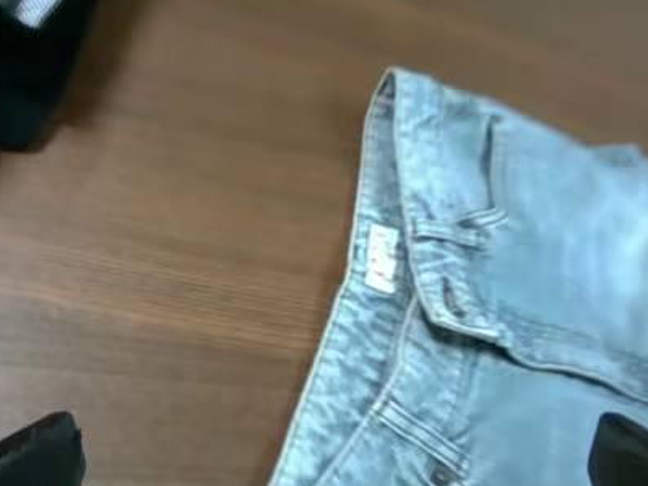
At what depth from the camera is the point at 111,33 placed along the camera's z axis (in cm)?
36.4

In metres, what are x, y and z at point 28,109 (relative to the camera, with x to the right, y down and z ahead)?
(-0.161, -0.072, 0.292)

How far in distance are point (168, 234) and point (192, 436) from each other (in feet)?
0.357

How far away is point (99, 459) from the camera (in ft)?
0.727

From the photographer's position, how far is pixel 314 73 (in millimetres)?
406

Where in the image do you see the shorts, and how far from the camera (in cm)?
(552, 334), 31.6 cm

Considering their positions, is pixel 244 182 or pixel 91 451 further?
pixel 244 182

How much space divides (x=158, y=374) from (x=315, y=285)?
98 millimetres

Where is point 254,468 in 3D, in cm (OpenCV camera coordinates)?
(-3.1, 10.2, 23.8)

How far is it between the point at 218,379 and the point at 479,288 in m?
0.164

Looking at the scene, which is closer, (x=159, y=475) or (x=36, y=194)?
(x=159, y=475)

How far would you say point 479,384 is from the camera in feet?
0.939

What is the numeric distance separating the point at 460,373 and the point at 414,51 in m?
0.300

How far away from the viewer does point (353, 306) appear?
0.976ft

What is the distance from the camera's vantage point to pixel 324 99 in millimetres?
392

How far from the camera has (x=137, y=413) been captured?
0.236 m

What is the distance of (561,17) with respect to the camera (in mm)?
508

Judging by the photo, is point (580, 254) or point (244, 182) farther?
point (580, 254)
